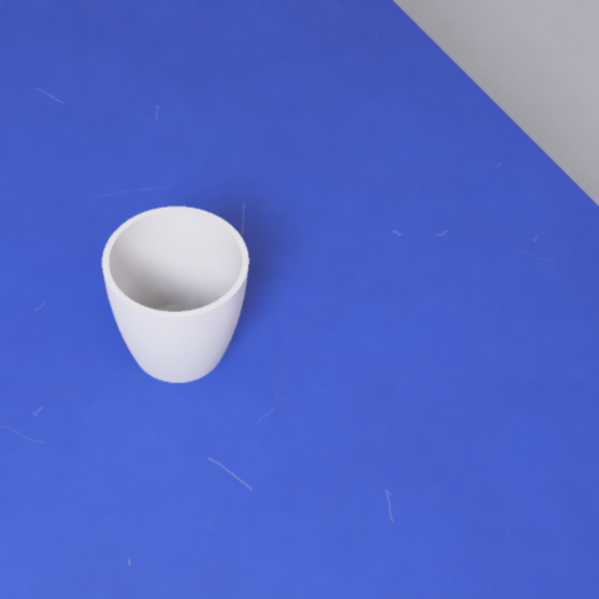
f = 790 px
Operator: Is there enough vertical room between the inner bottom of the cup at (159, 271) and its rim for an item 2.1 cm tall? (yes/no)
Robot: Yes.
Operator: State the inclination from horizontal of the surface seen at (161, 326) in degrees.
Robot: Approx. 88°.
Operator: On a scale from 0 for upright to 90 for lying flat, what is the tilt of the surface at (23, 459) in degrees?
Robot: Approx. 90°.
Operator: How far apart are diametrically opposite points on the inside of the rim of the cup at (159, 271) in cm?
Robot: Approx. 4.3 cm.
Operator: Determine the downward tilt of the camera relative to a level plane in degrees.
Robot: Approx. 51°.
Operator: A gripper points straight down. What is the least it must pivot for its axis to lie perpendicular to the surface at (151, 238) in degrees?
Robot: Approx. 87°.
